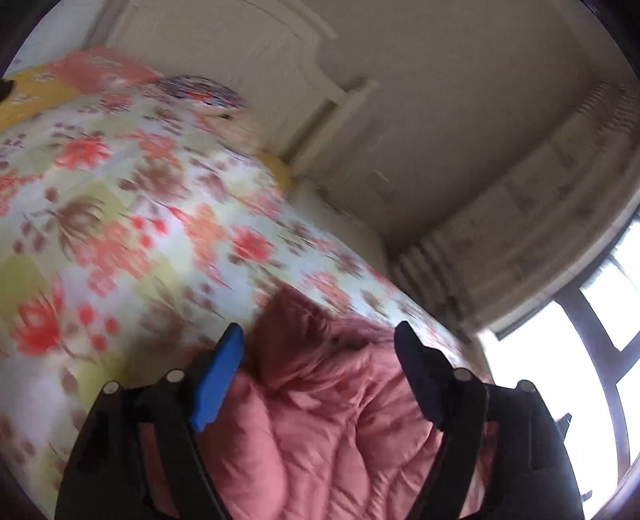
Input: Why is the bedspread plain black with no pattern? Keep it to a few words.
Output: It isn't; it's white with colorful flowers
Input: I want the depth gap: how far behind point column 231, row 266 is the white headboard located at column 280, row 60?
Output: 47.7 centimetres
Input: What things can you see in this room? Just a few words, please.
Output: Bed, headboard, pillows, pink puffy item, curtain, window, gripper
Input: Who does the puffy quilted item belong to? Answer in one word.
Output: Unknown
